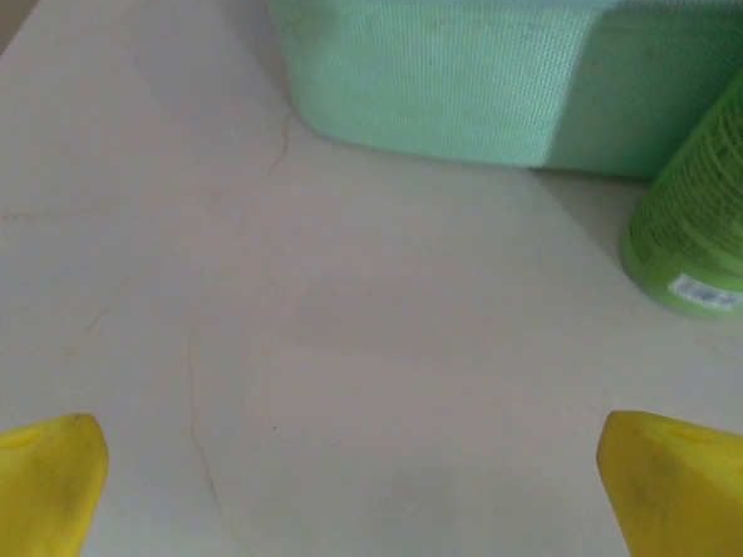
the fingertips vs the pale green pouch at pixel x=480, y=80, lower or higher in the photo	lower
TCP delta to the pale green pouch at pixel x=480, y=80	43 millimetres right / 54 millimetres up / 101 millimetres forward
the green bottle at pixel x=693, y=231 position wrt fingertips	98 millimetres right / 18 millimetres up / 59 millimetres forward
